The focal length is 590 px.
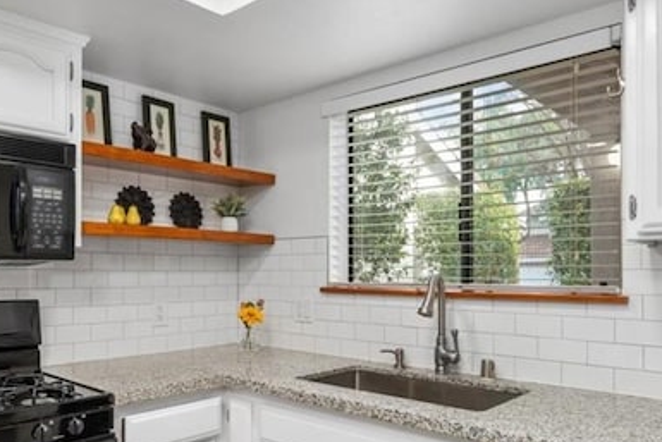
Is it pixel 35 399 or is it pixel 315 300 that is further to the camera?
pixel 315 300

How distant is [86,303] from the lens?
236 centimetres

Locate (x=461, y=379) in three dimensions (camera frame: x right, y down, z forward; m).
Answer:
(0.46, 0.57, 2.12)

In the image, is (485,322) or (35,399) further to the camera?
(485,322)

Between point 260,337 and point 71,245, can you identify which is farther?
point 260,337

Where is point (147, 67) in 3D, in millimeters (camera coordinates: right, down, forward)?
(-770, -633, 2442)

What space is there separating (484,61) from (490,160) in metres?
0.37

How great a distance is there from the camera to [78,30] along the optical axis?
6.82 ft

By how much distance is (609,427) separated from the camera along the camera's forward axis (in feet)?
4.86

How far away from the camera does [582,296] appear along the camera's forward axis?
1989 millimetres

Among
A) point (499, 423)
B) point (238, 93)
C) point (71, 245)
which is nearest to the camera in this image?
point (499, 423)

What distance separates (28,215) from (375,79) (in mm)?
1523

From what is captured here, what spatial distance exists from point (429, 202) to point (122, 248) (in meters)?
1.34

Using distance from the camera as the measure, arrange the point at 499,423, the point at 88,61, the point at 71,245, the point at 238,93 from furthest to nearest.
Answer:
the point at 238,93 → the point at 88,61 → the point at 71,245 → the point at 499,423

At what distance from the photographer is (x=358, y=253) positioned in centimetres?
271

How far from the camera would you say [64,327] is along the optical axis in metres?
2.27

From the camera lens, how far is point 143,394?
5.92 ft

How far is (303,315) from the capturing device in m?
2.77

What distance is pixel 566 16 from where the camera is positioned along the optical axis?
6.97 ft

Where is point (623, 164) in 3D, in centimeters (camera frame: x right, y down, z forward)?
(82, -15, 176)

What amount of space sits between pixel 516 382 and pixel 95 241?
1748 millimetres

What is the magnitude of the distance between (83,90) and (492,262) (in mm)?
1774

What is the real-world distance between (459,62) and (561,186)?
0.62 metres
